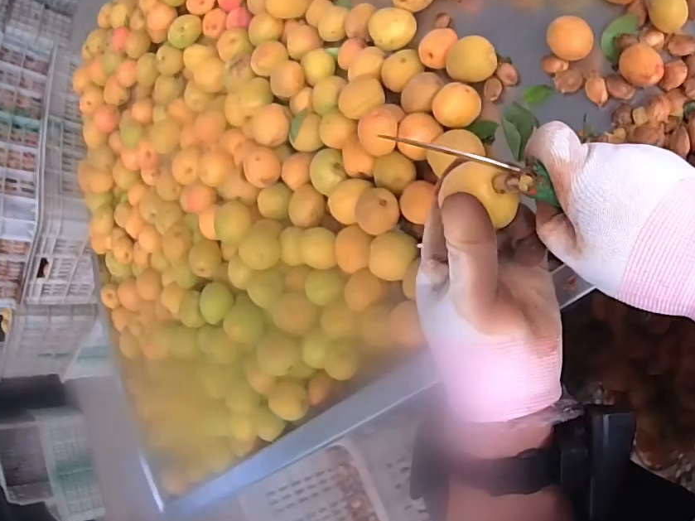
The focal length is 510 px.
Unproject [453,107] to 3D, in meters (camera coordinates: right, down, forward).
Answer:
(0.083, -0.126, 0.402)

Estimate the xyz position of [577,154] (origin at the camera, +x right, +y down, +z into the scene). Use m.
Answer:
(0.104, -0.050, 0.215)

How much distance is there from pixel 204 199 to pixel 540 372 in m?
0.464

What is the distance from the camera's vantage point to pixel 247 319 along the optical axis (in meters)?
0.514

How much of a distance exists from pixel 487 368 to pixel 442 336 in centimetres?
3.0

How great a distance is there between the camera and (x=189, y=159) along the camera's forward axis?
613 millimetres

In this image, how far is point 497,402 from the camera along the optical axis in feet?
0.816

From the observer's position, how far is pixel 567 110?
0.372 m

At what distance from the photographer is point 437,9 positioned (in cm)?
47.8

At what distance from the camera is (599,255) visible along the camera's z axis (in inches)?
8.41

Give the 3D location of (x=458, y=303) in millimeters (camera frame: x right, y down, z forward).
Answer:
(56, 22, 253)

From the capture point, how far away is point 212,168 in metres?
0.570

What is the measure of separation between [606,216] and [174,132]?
1.956 feet

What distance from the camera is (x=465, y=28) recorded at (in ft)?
1.536

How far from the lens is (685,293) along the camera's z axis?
0.649ft
